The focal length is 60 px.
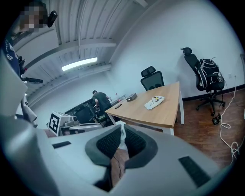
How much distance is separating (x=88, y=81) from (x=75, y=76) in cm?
75.7

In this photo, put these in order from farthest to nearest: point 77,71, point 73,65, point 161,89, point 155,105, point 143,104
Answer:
point 77,71, point 73,65, point 161,89, point 143,104, point 155,105

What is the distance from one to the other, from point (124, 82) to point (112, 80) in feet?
3.221

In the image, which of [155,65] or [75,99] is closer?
[155,65]

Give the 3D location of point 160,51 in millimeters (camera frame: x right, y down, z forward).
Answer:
(1008, -1226, 1120)

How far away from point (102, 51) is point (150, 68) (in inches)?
92.02

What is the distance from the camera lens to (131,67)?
6.809 feet

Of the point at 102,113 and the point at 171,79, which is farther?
the point at 102,113

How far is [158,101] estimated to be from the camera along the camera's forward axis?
42.6 cm

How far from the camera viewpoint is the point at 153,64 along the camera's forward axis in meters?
1.464

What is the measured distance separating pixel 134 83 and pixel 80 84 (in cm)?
269.3

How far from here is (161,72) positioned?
1120 mm

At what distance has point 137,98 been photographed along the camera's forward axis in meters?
0.927

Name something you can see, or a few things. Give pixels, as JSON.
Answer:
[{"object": "white wipe", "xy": [122, 135]}]

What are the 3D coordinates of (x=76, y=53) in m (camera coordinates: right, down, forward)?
(-1.710, -1.632, 1.485)

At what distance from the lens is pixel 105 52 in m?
2.327

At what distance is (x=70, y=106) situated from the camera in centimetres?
225.8

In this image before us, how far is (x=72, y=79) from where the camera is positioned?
6.822 ft
